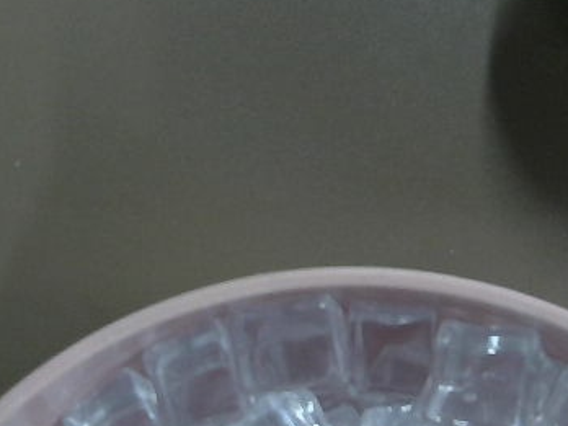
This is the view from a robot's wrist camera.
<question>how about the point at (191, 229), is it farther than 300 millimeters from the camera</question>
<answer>no</answer>
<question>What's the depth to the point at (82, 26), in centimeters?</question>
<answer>23.8 centimeters</answer>
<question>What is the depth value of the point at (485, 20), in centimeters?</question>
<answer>23.2 centimeters</answer>
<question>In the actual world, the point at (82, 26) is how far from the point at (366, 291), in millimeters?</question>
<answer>143 millimeters</answer>
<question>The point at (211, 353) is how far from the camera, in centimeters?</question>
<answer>16.8 centimeters</answer>
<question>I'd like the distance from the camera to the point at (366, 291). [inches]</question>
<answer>5.7 inches</answer>
